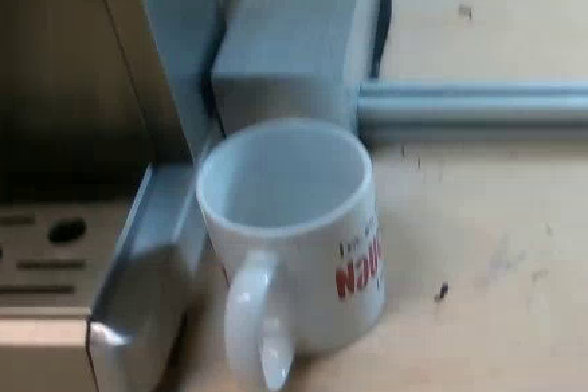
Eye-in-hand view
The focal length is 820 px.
1. Moving the espresso machine located at (97, 19) horizontally to reach the mug located at (285, 187): right or left?
A: left
B: right
B
2. Does the mug located at (285, 187) need to move down or up in the image so that it reaches the espresso machine located at (97, 19)?
A: down
B: up
B
3. Is the mug located at (285, 187) narrow enough to go between the gripper's fingers at their full opening of 20 cm?
A: No
B: Yes
B
